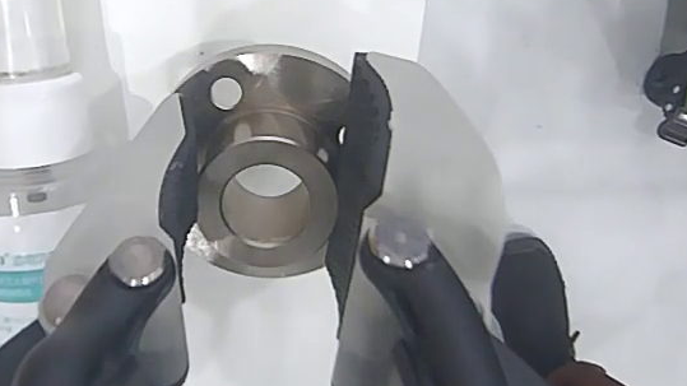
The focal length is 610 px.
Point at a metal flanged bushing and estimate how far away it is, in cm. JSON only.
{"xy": [267, 112], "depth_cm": 12.7}
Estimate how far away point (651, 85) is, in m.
0.78
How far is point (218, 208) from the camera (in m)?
0.12
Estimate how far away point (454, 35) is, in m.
0.77
